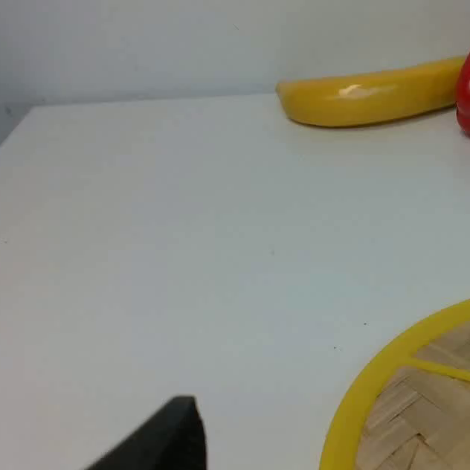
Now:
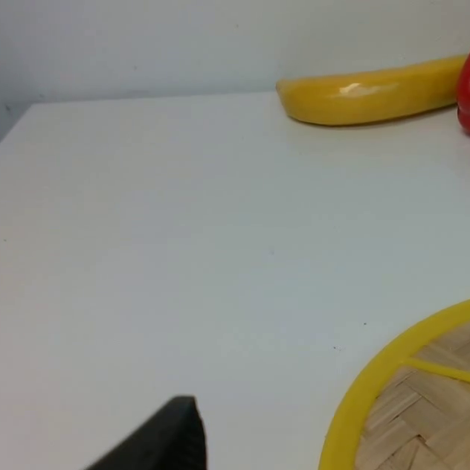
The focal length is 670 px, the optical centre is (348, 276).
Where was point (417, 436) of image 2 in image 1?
[417, 434]
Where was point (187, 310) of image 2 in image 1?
[187, 311]
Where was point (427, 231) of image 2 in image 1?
[426, 232]
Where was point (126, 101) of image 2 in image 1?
[126, 103]
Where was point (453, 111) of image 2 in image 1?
[452, 113]
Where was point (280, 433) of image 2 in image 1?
[281, 433]
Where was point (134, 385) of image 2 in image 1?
[135, 386]
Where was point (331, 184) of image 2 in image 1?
[330, 185]
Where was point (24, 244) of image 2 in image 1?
[25, 246]
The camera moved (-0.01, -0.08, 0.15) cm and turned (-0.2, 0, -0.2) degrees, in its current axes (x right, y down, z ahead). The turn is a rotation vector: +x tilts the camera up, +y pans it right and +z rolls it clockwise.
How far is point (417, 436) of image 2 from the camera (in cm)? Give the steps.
In image 1: (417, 434)
Lens distortion: small
Corrected for the turn = (417, 434) rotated by (0.2, 0, 0.2) degrees = (416, 432)
Parallax in y = 432 - 436 = -4 px, too small to triangulate
Depth by eye ≈ 24.6 cm
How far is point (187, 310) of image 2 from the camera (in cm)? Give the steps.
In image 1: (187, 311)
Lens distortion: small
Corrected for the turn = (187, 311) rotated by (0.2, 0, 0.2) degrees = (187, 308)
Parallax in y = 308 - 310 = -2 px, too small to triangulate
Depth by eye ≈ 33.4 cm
